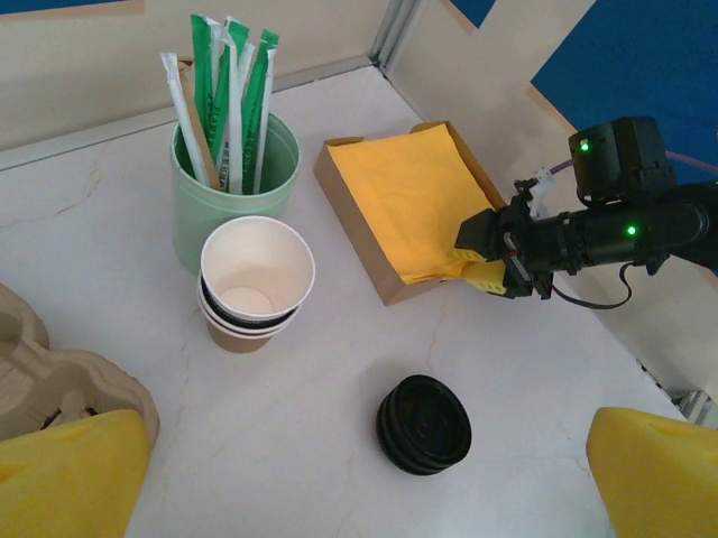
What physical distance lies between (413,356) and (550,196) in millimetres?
357

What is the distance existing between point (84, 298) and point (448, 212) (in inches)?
16.48

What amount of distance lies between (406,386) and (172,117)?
1.422 ft

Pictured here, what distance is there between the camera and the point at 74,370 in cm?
32.3

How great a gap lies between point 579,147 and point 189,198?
0.346m

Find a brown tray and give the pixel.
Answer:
[357,224]

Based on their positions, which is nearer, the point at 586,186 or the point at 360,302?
the point at 586,186

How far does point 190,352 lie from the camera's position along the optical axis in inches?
16.61

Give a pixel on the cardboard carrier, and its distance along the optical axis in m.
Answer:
[39, 376], 0.313 m

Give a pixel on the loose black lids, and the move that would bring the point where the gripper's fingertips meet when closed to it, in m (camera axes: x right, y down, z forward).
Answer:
[423, 424], offset (0.061, 0.119, 0.339)

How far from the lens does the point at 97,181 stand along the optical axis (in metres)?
0.471

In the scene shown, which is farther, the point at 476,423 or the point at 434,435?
the point at 476,423

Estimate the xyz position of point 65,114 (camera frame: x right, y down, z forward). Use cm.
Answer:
(-32.9, -17.2, 48.9)

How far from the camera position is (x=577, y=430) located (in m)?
0.529

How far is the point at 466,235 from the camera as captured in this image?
480 mm

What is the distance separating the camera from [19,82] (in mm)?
429

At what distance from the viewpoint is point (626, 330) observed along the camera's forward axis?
2.198ft

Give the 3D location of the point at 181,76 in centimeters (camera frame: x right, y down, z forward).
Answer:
(-13.6, -14.6, 33.3)

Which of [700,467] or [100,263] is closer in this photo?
[700,467]

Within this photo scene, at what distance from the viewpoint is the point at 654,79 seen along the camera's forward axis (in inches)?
20.19
